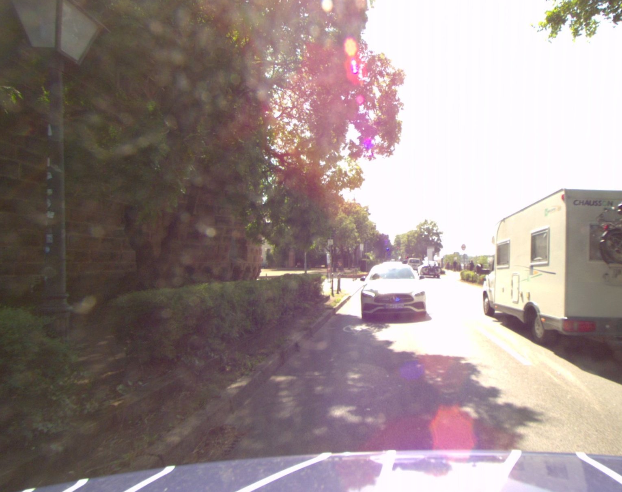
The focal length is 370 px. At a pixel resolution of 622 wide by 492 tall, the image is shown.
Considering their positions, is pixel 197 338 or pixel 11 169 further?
pixel 11 169

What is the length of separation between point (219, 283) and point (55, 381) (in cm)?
1514

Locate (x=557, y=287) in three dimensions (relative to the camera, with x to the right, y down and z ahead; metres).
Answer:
(3.73, 0.62, 4.90)

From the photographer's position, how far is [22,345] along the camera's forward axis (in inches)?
117

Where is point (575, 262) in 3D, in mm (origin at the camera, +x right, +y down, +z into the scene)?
(3574, 209, 4348)

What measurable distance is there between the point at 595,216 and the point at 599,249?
16.2 inches

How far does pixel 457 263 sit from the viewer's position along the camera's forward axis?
49.3 meters

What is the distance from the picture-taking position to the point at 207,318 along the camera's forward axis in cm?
503

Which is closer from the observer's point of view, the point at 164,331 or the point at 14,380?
the point at 14,380

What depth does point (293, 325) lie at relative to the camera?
28.1ft

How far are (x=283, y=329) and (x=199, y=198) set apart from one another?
35.6ft

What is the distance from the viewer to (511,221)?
23.3 feet

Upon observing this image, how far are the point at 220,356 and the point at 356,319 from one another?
5.62 m

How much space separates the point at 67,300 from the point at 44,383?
8.71 m

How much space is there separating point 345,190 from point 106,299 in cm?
843

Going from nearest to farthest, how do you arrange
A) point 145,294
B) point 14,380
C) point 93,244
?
point 14,380 → point 145,294 → point 93,244

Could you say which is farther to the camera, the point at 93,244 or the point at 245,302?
the point at 93,244

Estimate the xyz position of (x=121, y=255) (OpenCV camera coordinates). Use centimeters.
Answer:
(-621, 37, 1443)

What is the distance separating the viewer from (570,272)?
4504mm

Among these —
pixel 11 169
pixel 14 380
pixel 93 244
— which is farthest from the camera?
pixel 93 244

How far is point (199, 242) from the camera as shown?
55.9 feet

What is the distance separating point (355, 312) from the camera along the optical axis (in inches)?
475

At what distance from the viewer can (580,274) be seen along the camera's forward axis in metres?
4.21
